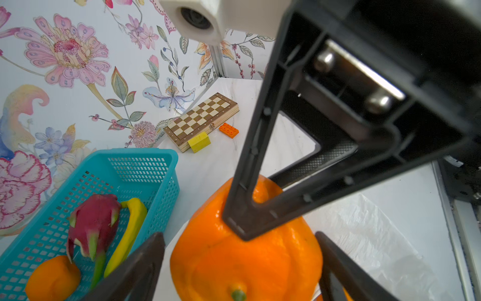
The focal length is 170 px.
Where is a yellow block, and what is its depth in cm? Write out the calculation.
Position in the image: (199, 141)
Endpoints: (190, 147), (208, 136)
Size in the image = √((208 - 190)² + (147 - 136)²) = 21 px
Real size ≈ 5.9 cm
Depth = focal length × real size / size in the image = 170 × 5.9 / 21 = 47.8 cm
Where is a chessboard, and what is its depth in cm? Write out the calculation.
Position in the image: (211, 113)
Endpoints: (172, 140), (229, 98)
Size in the image = √((229 - 172)² + (140 - 98)²) = 71 px
Real size ≈ 23.9 cm
Depth = focal length × real size / size in the image = 170 × 23.9 / 71 = 57.2 cm
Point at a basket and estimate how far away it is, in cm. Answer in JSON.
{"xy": [129, 172], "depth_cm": 44.9}
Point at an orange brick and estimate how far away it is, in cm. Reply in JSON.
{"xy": [226, 129], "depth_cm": 54.2}
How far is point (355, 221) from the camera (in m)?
0.234
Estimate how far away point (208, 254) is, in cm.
7.4
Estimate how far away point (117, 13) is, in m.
0.444
